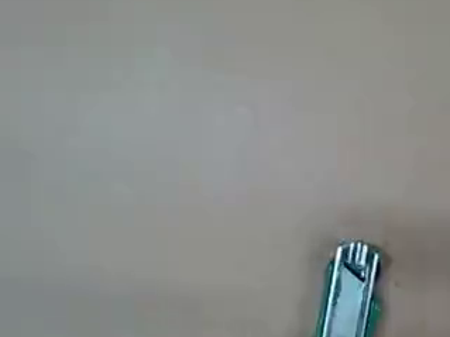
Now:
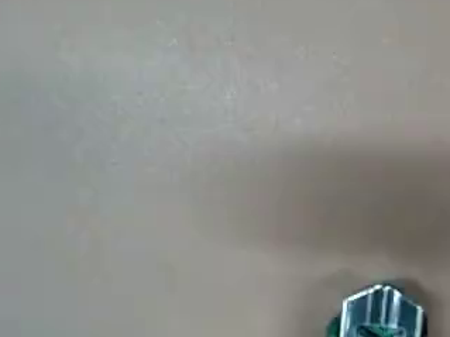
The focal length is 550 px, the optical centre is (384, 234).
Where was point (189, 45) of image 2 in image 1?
[252, 118]
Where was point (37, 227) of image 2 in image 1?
[163, 209]
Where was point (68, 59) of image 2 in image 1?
[188, 122]
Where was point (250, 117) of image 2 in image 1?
[281, 156]
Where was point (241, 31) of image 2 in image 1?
[279, 112]
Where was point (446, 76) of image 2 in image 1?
[382, 139]
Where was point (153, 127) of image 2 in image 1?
[230, 159]
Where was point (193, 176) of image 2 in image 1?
[249, 185]
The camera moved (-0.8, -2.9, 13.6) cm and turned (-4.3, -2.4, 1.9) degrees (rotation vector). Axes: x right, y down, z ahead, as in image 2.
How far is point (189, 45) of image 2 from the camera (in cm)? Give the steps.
Same point in image 1: (252, 118)
Lens distortion: small
Corrected for the turn = (252, 118) rotated by (4.3, 2.4, -1.9) degrees = (269, 80)
Parallax in x = 269 - 189 = 80 px
Pixels from centre = 269 - 384 = -115 px
Depth = (focal length * move right - pixels from centre * move ahead) / parallax = (550 * (-0.8) - (-115) * 13.6) / 80 = (-440 - (-1564)) / 80 = 1124 / 80 = 14.1 cm
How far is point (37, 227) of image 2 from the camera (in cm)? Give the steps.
Same point in image 1: (163, 209)
Lens distortion: too large to triangulate
Estimated depth: about 15.0 cm
